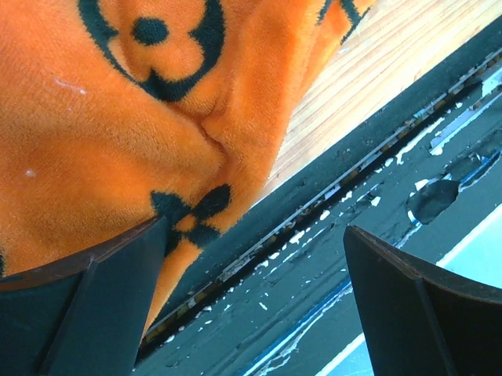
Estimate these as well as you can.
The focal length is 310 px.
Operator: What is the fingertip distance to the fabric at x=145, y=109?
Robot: The gap is 7.2cm.
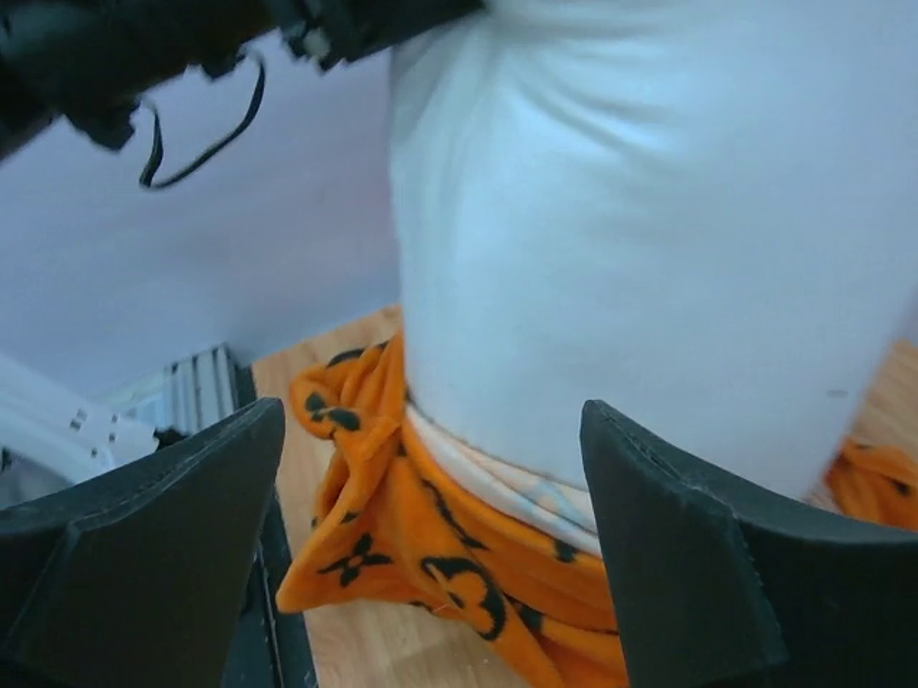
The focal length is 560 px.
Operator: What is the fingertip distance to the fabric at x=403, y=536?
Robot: The gap is 21.0cm.
